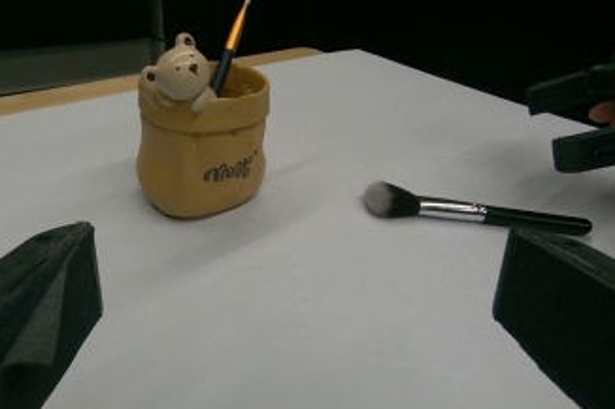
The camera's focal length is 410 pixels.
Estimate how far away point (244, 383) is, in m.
0.173
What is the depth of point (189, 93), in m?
0.206
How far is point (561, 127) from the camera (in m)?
0.445
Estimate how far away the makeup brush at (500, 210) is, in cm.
28.1
